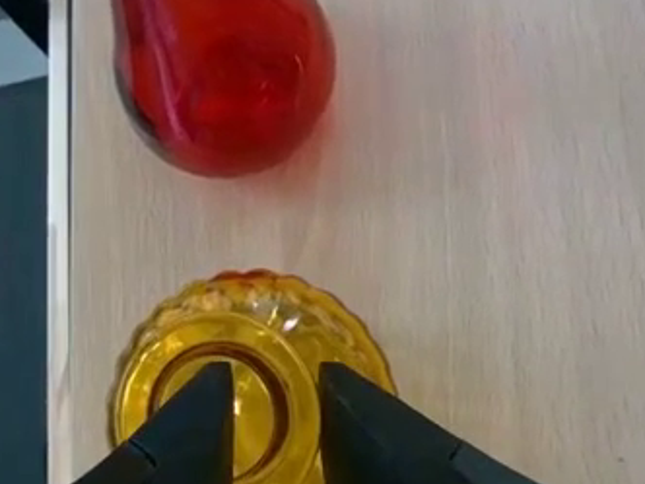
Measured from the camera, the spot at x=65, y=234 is 0.218 meters away.
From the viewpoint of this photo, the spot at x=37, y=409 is 1.170 meters away.
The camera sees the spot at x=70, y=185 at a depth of 0.223 meters.
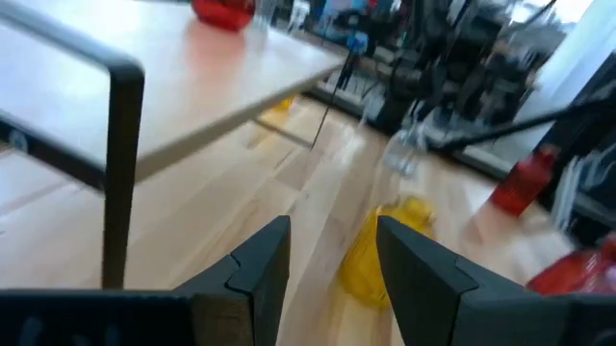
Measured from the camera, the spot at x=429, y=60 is 0.487 meters away.
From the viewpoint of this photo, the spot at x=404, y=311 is 0.083 meters away.
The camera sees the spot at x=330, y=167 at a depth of 0.474 meters.
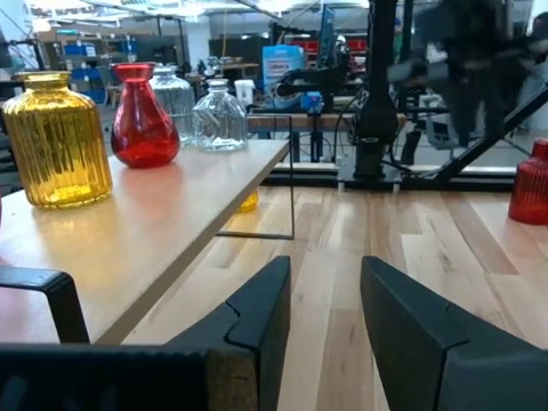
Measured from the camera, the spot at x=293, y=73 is 1.919 meters away.
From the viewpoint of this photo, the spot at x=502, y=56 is 0.322 meters away.
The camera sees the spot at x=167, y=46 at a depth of 4.491 meters.
